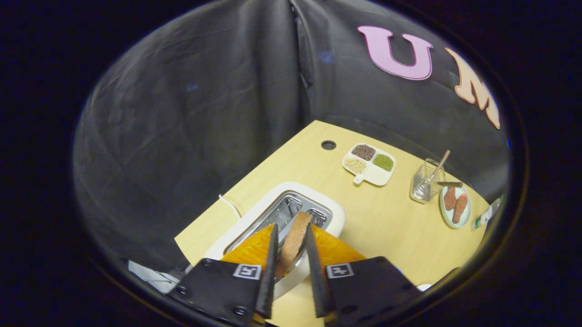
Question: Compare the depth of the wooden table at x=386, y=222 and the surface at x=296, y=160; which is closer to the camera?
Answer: The wooden table at x=386, y=222

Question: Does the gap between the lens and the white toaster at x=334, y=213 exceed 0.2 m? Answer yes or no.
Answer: No

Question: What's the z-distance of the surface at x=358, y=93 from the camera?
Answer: ~0.533 m

